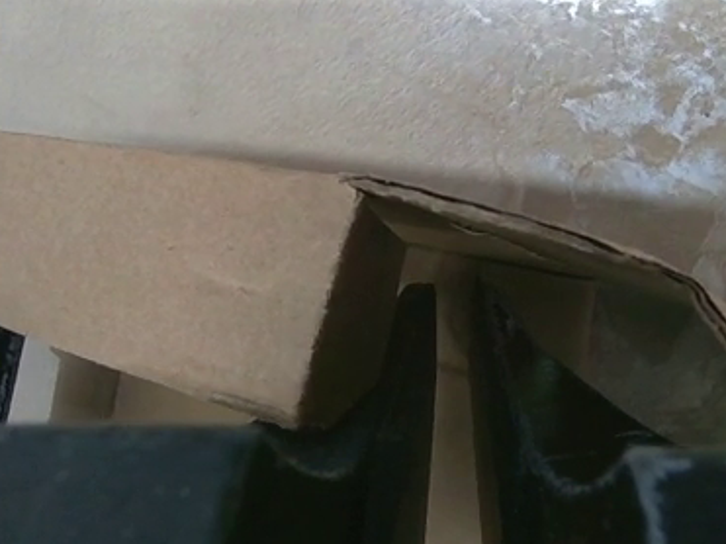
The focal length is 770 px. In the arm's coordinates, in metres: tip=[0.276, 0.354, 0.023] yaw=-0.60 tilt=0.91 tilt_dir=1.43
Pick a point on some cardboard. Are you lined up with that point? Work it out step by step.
Cardboard: at (229, 282)
Going straight down, the gripper lands at: (465, 294)
Error right in the image ≈ 0.015 m, ignoring height (the point only appears left of the landing spot because of the viewpoint)
Error up in the image ≈ 0.016 m
Image right, in the arm's axes = (cos(yaw), sin(yaw)) = (cos(-0.60), sin(-0.60)) = (0.825, -0.565)
Image up, in the arm's axes = (-sin(yaw), cos(yaw)) = (0.565, 0.825)
Move = error right × image right + error up × image up = 0.015 × (0.825, -0.565) + 0.016 × (0.565, 0.825) = (0.021, 0.005) m
Goal = tip + move = (0.276, 0.354) + (0.021, 0.005) = (0.297, 0.359) m
Length of the move = √(0.021² + 0.005²) = 0.022 m
Lined up (within 0.02 m)? 0.022 ≥ 0.02, so no
